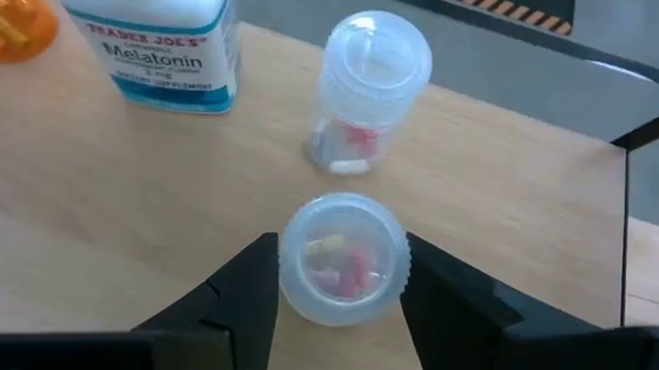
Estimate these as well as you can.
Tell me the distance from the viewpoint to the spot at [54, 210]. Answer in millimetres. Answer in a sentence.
The estimated depth of the spot at [54, 210] from the camera is 142 mm.
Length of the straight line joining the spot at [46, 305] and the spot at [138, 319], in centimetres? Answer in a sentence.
The segment joining the spot at [46, 305] and the spot at [138, 319] has a length of 3.3 cm.
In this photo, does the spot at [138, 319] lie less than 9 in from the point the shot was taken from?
yes
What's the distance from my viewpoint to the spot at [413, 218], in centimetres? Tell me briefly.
The spot at [413, 218] is at a depth of 16.2 cm.
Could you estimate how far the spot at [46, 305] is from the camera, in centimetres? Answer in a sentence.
The distance from the camera to the spot at [46, 305] is 13.1 cm.
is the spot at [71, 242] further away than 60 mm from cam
yes
